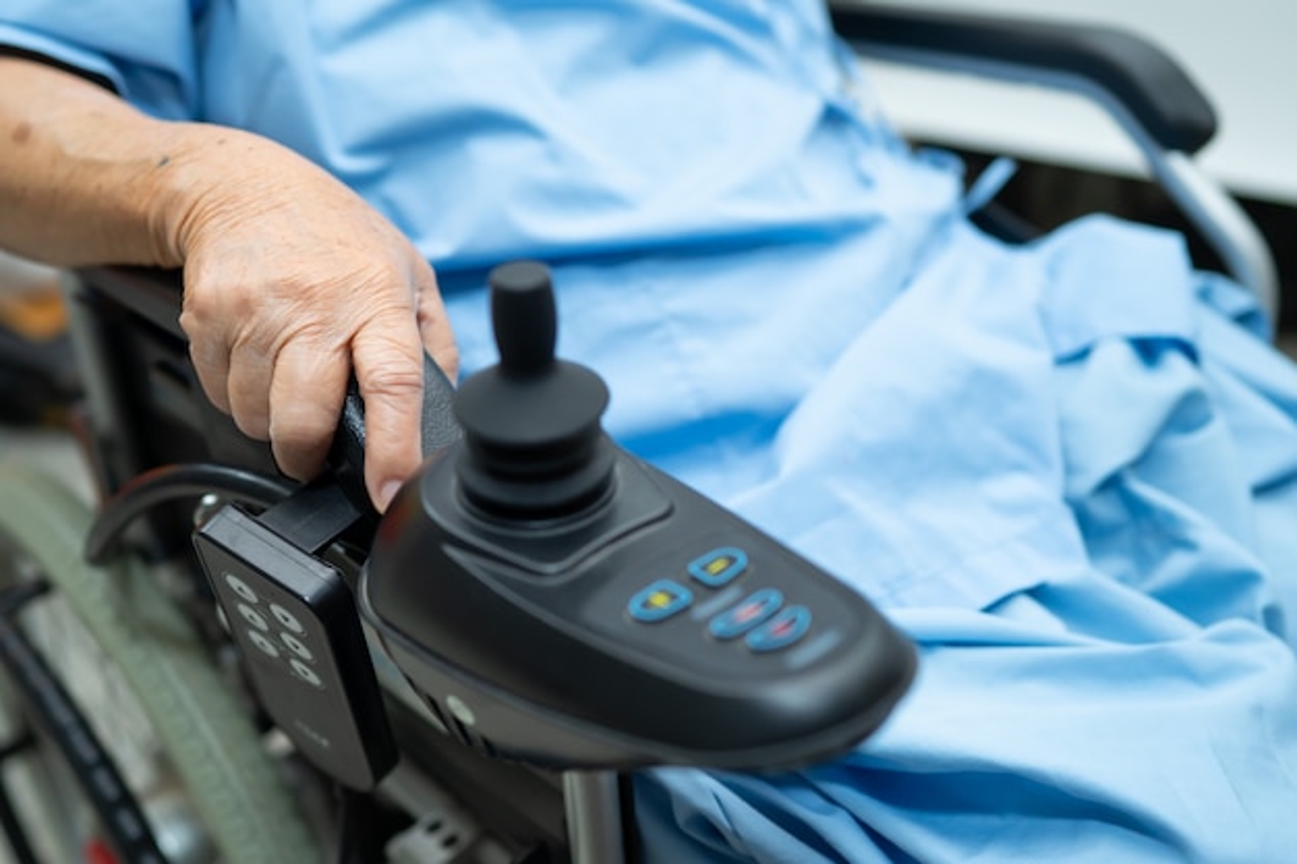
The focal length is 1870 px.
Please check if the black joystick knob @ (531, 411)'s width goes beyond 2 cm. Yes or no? yes
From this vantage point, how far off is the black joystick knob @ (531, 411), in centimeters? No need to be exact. Along the camera's viewing axis, the black joystick knob @ (531, 411) is 49 cm out.
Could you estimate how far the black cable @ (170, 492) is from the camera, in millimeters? From the lens, the black cable @ (170, 492) is about 651 mm away.
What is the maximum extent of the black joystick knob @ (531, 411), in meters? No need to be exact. The object referred to as the black joystick knob @ (531, 411) is roughly 0.07 m long.
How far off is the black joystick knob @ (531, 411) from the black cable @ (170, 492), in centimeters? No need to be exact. In the real scene, the black cable @ (170, 492) and the black joystick knob @ (531, 411) are separated by 21 cm, point to point.
